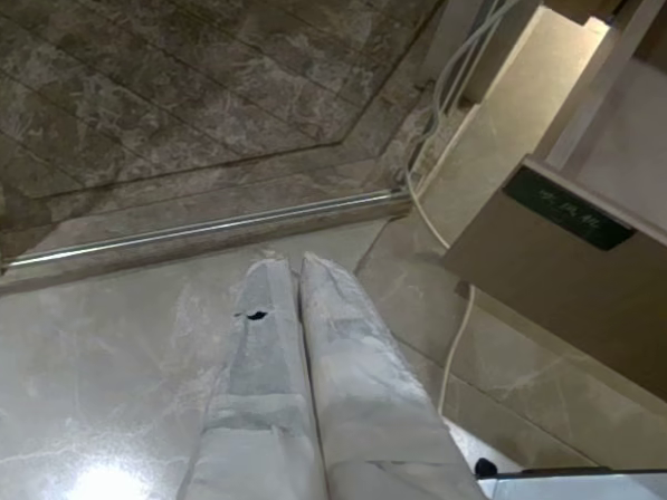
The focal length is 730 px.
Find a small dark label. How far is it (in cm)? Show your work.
Pixel: (574, 215)
Edges: (510, 177), (621, 242)
Span in the image = √((621 − 510)² + (242 − 177)²) = 129 px
Actual span ≈ 10.1 cm
Depth = focal length × actual span ÷ span in the image = 730 × 10.1 ÷ 129 = 57.2 cm
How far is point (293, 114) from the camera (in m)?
1.071
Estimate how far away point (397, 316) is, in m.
1.016
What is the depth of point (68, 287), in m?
1.031
